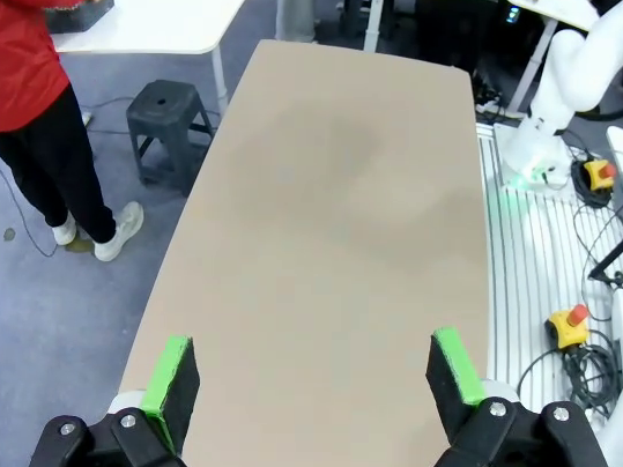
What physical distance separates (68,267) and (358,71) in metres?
1.505

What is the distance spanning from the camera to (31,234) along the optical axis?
5.777ft

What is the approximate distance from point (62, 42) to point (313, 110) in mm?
932

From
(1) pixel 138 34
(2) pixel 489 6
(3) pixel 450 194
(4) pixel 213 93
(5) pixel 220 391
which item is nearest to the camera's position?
(5) pixel 220 391

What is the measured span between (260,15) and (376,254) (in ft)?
8.664

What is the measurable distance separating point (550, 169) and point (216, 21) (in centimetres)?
108.4

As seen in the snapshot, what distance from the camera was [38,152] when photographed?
42.77 inches

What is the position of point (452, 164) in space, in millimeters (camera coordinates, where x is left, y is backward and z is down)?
(-312, -885, -152)

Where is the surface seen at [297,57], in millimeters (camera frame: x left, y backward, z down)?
(38, -1066, -476)

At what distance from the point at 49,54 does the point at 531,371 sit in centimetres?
144.1

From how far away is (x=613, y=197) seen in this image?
3.397 feet

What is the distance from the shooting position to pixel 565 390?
75.6 cm

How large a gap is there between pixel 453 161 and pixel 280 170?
384 mm

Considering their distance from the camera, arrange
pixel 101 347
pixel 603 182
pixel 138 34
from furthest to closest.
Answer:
pixel 101 347, pixel 138 34, pixel 603 182

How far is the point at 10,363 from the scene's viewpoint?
1433 mm

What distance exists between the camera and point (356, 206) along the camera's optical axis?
32.12 inches

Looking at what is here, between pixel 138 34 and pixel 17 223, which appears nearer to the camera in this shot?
pixel 138 34

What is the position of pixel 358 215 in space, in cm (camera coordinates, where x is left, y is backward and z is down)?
(-9.1, -80.5, -3.4)

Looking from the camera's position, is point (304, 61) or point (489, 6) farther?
point (489, 6)

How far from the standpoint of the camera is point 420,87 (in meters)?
1.022

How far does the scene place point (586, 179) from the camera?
41.24 inches

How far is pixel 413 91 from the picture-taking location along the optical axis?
1.011 meters

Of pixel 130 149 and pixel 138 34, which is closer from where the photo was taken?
pixel 138 34
